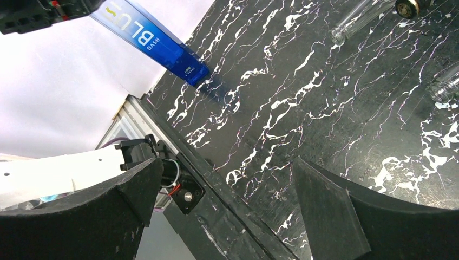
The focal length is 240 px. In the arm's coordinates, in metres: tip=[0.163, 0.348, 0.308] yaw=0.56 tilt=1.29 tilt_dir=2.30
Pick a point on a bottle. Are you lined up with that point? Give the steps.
Bottle: pixel (444, 89)
Spot straight below the gripper: (317, 199)
Offset right in the picture ≈ 0.179 m
Offset up in the picture ≈ 0.112 m
Picture right, in the arm's axes = (cos(yaw), sin(yaw)) = (cos(0.56), sin(0.56)) = (0.847, 0.531)
Picture up, in the arm's axes = (-sin(yaw), cos(yaw)) = (-0.531, 0.847)
Move = offset right × picture right + offset up × picture up = 0.179 × (0.847, 0.531) + 0.112 × (-0.531, 0.847) = (0.092, 0.190) m
New position = tip + move = (0.163, 0.348) + (0.092, 0.190) = (0.255, 0.538) m
Length of the move = √(0.092² + 0.190²) = 0.211 m
Lined up (within 0.02 m)? 0.211 ≥ 0.02, so no
